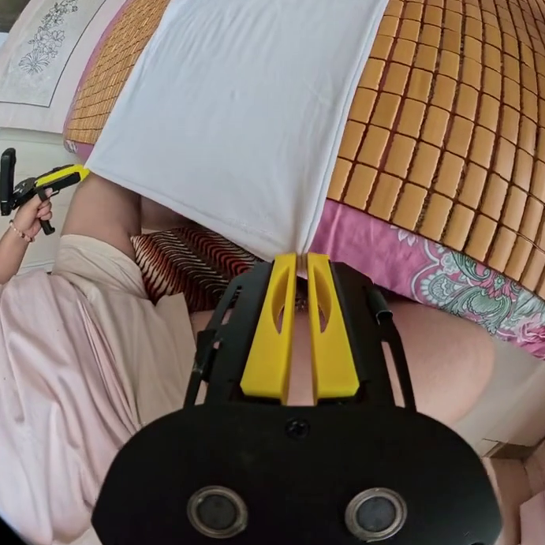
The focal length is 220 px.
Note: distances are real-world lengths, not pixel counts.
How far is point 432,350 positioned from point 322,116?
0.211 m

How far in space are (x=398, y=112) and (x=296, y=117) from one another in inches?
3.45

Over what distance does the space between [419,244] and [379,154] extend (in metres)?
0.076

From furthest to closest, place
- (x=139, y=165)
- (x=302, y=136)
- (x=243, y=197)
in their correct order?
(x=139, y=165)
(x=243, y=197)
(x=302, y=136)

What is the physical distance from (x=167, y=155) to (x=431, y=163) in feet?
0.937

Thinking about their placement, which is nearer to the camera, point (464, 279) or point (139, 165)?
point (464, 279)

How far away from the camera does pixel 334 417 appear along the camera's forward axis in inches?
1.85

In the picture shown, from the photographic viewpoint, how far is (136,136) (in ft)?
0.863

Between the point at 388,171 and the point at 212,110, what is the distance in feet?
0.641

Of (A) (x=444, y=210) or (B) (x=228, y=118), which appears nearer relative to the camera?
(A) (x=444, y=210)

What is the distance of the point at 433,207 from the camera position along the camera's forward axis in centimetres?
13.0

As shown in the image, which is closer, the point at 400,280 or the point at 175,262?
the point at 400,280

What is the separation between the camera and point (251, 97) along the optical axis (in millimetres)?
177

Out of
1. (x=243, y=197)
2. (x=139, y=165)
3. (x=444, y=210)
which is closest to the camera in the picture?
(x=444, y=210)

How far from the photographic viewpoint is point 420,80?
10.8 cm

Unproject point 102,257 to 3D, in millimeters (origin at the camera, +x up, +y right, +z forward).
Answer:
(17, -245, 268)

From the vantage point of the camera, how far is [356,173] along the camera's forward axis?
0.494ft

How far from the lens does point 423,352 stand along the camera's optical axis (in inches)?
5.43

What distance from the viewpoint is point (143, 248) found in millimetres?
306

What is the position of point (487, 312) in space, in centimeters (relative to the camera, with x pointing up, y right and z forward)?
(-4.1, 18.9, 13.5)

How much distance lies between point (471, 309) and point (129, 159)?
18.47 inches

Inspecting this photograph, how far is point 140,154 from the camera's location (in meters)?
0.263

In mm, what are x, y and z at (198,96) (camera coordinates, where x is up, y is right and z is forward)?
(205, -95, 205)
